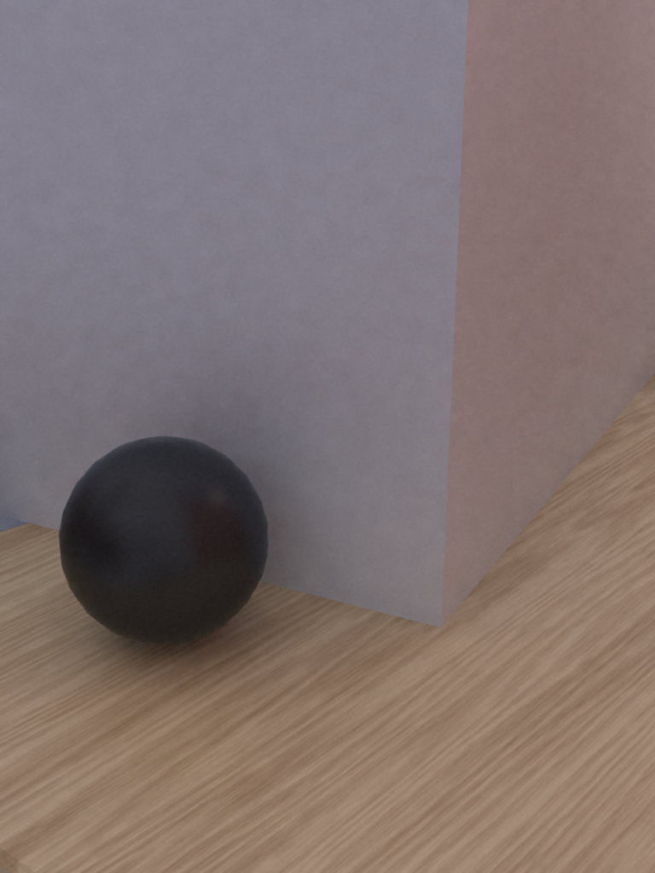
Give me the depth of the ball at (163, 540). (in cm)

About 32.2 cm.

What's the range from the camera to the spot at pixel (428, 492) in cm?

About 34.9 cm.

Is the spot at pixel (619, 867) more in the foreground than the spot at pixel (211, 522)? Return a boolean.

True

What's the depth to the spot at pixel (572, 295) in cm?

About 42.5 cm.

Depth of the spot at pixel (613, 416) from the viewer in cm?

About 51.1 cm.

If I'm looking through this camera, how far away is the spot at pixel (428, 133) in cm?

About 31.5 cm.

